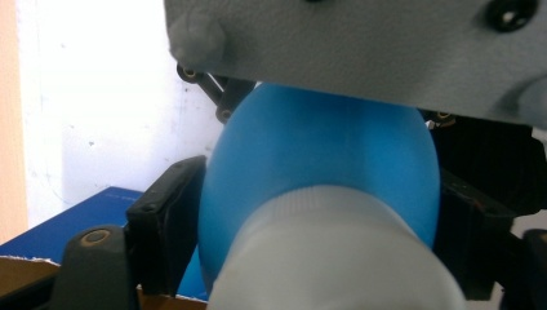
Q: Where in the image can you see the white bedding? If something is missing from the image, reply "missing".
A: missing
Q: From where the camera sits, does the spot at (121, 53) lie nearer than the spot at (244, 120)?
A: no
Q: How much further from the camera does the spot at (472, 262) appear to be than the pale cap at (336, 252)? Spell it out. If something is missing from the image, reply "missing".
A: twenty-six millimetres
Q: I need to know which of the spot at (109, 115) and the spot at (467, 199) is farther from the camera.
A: the spot at (109, 115)
